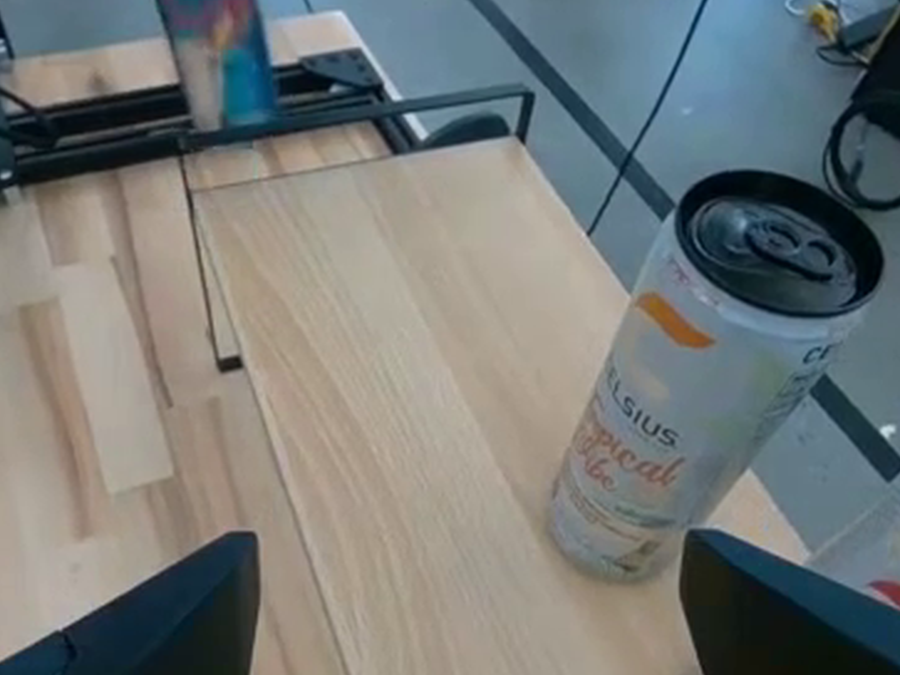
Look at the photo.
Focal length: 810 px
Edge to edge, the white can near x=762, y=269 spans two inches.
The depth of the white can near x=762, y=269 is eight inches.
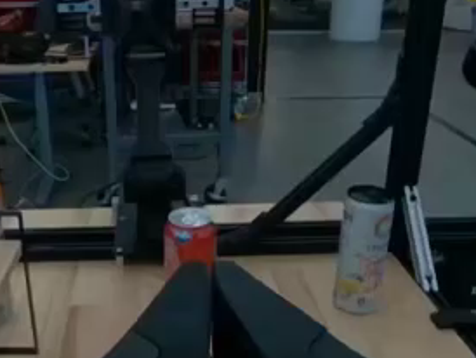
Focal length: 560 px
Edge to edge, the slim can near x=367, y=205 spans two inches.
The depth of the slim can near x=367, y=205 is twenty-six inches.
